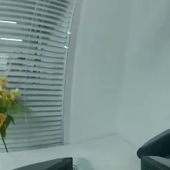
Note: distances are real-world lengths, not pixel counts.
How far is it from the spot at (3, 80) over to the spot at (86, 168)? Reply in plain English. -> From the spot at (3, 80) to the spot at (86, 168) it is 0.381 metres.
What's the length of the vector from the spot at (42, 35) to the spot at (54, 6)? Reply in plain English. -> Going straight from the spot at (42, 35) to the spot at (54, 6) covers 0.136 metres.
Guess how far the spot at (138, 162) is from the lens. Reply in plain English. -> The spot at (138, 162) has a depth from the camera of 0.357 metres.
